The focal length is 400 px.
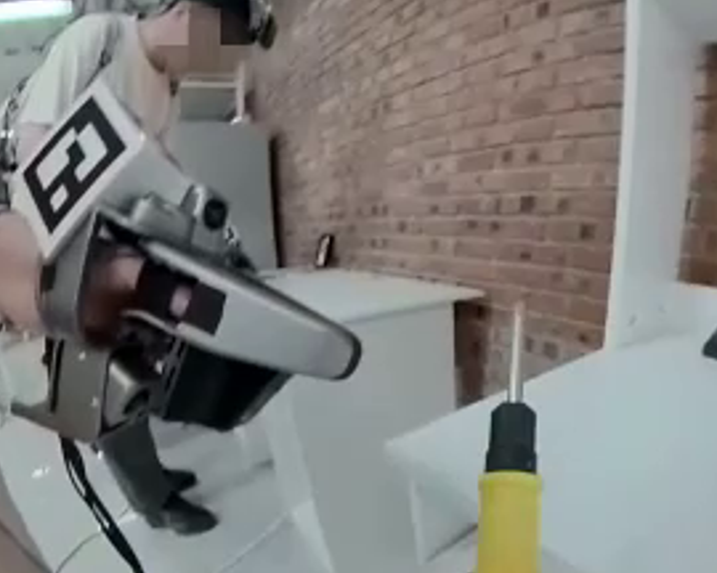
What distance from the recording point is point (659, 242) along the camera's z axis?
1.644 feet

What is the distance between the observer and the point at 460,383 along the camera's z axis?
1219 mm

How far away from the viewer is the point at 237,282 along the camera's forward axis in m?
0.185

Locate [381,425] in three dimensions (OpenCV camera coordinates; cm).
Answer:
(4.4, 34.3, 97.6)

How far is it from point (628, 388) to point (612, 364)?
7.6 centimetres

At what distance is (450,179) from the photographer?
117.2cm

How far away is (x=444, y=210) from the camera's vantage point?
1203 millimetres

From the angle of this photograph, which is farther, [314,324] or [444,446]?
[444,446]

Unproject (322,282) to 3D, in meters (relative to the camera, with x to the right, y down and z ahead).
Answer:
(-0.120, -0.014, 1.422)

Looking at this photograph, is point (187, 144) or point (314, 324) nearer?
point (314, 324)

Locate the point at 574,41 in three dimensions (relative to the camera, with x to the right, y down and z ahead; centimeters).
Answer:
(41.7, -56.9, 76.7)

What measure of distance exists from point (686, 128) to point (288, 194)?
2.037 metres

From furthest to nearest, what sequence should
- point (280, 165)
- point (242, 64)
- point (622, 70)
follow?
1. point (242, 64)
2. point (280, 165)
3. point (622, 70)

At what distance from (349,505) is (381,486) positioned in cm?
9.8

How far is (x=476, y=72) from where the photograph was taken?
103.6 centimetres

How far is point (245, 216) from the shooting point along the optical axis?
2266 mm

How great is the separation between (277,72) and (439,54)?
57.69 inches

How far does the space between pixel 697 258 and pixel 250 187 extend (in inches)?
82.48

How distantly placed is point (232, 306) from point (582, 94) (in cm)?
88.4

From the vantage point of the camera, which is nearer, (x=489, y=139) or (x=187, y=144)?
(x=489, y=139)

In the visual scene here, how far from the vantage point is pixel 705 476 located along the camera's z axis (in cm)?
19.1

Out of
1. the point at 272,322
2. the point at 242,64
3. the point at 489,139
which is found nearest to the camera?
the point at 272,322

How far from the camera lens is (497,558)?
0.091m
